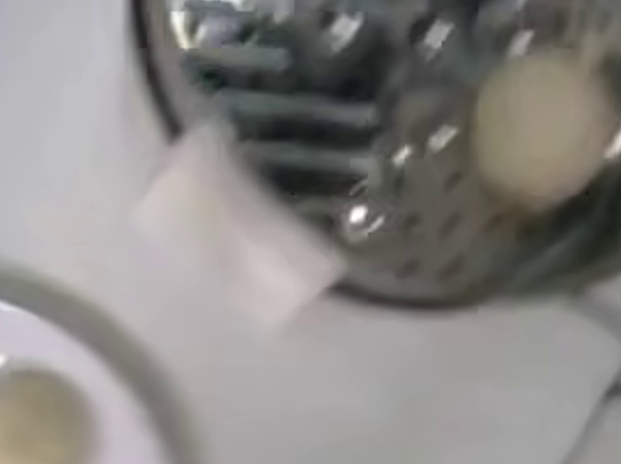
Question: What's the distance from my viewpoint to the steamer (cm)?
Answer: About 36.8 cm

Question: What gripper opening do I need for the baozi (cm)?
Answer: About 6.9 cm

Question: Report the point-to-point distance between the steamer at x=295, y=111 and the baozi at x=548, y=125. Answer in cm.
Answer: About 12.4 cm

